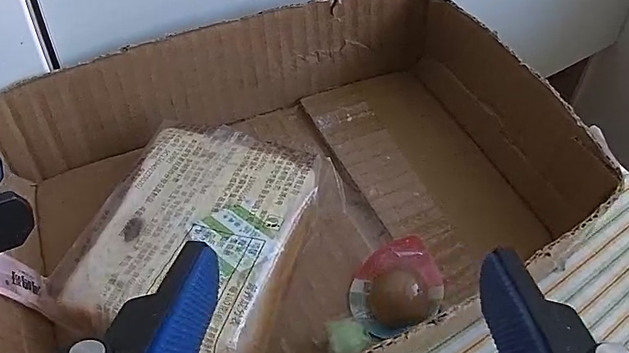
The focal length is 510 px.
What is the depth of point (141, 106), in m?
0.247
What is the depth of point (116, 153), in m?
0.253
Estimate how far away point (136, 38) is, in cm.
24.2
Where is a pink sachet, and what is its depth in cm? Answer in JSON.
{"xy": [13, 280], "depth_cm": 16.5}
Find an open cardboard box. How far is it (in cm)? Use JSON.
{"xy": [506, 65], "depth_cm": 24.8}
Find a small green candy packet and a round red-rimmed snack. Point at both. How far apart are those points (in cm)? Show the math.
Small green candy packet: at (346, 336), depth ≈ 19.4 cm
Round red-rimmed snack: at (394, 288), depth ≈ 20.1 cm
Gap across the image ≈ 2.7 cm
Depth gap = 20.1 − 19.4 = 0.7 cm
Distance = √(gap across the image² + depth gap²) = √(2.7² + 0.7²) = 2.8 cm
